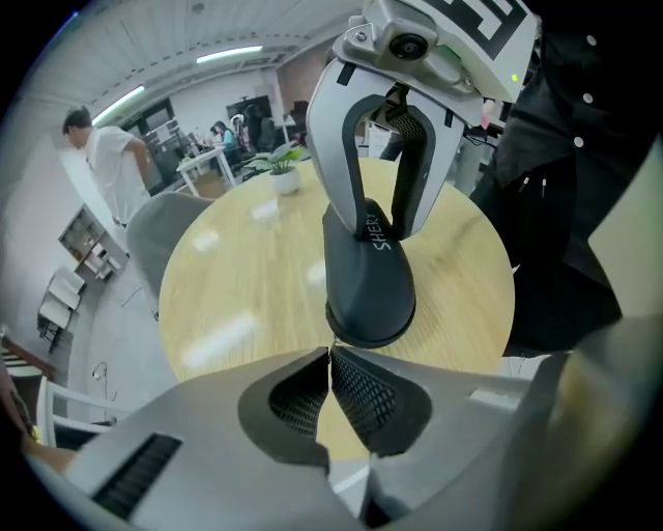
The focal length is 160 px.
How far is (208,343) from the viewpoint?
0.134m

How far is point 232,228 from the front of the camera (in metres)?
0.248

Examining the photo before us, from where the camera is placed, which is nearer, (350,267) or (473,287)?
(350,267)

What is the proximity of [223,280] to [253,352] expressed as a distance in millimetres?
107

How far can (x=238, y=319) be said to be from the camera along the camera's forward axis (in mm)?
150

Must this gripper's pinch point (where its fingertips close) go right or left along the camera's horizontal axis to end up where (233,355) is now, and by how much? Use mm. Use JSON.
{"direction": "left", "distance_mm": 103}

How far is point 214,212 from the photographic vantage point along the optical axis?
29.9 cm

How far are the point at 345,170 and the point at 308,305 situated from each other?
12.2 centimetres

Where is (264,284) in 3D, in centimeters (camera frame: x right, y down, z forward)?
(-7.6, 1.9, 17.3)

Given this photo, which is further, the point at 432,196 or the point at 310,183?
the point at 310,183

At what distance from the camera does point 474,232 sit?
18.9 cm

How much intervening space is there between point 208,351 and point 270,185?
0.354 metres

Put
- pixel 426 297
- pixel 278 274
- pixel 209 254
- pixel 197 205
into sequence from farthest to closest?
pixel 197 205
pixel 209 254
pixel 278 274
pixel 426 297

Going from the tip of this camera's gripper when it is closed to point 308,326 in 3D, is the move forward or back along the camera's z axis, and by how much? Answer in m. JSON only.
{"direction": "forward", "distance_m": 0.031}

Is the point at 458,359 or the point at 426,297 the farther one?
the point at 426,297

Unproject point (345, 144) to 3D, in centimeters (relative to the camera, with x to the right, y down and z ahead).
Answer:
(0.9, -7.2, 7.7)

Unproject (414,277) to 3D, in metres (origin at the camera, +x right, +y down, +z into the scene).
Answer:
(0.093, 0.010, 0.160)

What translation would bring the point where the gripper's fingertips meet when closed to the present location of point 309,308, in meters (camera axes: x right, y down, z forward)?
(-0.029, -0.013, 0.042)

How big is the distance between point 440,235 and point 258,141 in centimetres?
275.7

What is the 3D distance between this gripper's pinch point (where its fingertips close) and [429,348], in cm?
8.1

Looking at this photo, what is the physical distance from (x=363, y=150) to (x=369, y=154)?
0.972 ft

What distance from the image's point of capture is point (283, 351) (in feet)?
0.422

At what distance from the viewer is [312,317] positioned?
14.6cm

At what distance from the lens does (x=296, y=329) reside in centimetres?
14.0

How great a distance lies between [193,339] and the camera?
137 millimetres

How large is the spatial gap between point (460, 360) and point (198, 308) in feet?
0.951

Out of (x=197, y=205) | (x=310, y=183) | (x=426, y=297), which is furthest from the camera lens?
(x=197, y=205)
